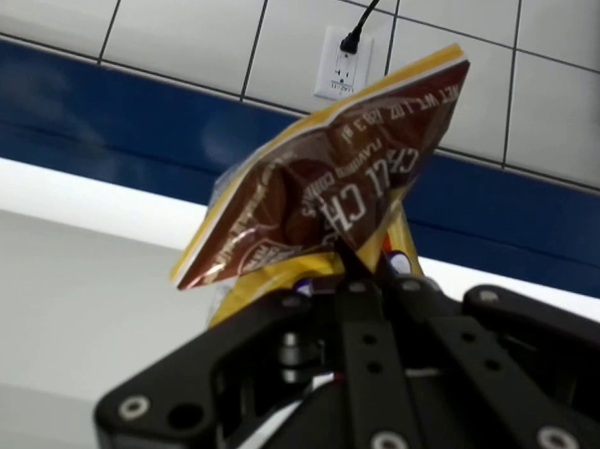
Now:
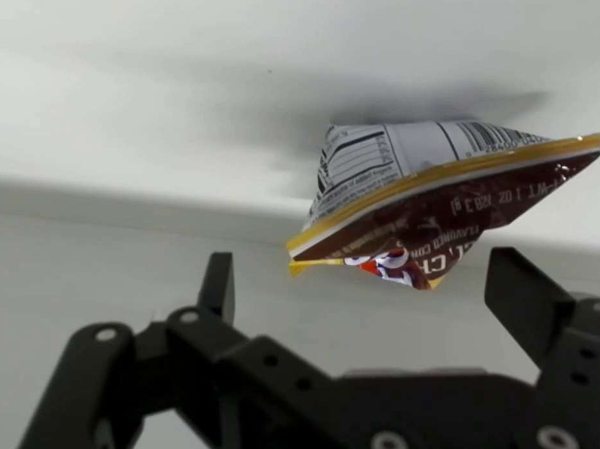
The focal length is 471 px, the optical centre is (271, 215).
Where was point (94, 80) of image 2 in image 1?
[90, 208]
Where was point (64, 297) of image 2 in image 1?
[54, 285]
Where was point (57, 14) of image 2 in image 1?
[74, 196]
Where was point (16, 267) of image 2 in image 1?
[22, 261]
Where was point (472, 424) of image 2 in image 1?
on the gripper
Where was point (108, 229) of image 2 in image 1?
[87, 241]
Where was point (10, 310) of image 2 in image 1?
[17, 291]
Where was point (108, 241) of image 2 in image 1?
[87, 250]
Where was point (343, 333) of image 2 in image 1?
hidden
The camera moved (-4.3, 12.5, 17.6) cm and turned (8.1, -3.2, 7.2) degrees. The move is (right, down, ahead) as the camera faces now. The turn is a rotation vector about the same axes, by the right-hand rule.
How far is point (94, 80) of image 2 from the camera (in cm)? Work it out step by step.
Match in image 1: (90, 208)
Lens distortion: small
With the camera's turn undone = (90, 208) rotated by (-8.1, 3.2, -7.2) degrees = (122, 295)
Parallax in y = 295 - 80 = 215 px
Pixels from centre = 295 - 215 = 80 px
Depth = (focal length * move down - pixels from centre * move ahead) / parallax = (471 * 12.5 - 80 * 17.6) / 215 = (5887.5 - 1408) / 215 = 4479.5 / 215 = 20.8 cm
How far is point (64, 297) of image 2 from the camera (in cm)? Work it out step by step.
Match in image 1: (54, 285)
Lens distortion: small
With the camera's turn undone = (54, 285) rotated by (-8.1, 3.2, -7.2) degrees = (93, 378)
Parallax in y = 378 - 297 = 81 px
Pixels from centre = 378 - 215 = 163 px
Depth = (focal length * move down - pixels from centre * move ahead) / parallax = (471 * 12.5 - 163 * 17.6) / 81 = (5887.5 - 2868.8) / 81 = 3018.7 / 81 = 37.3 cm
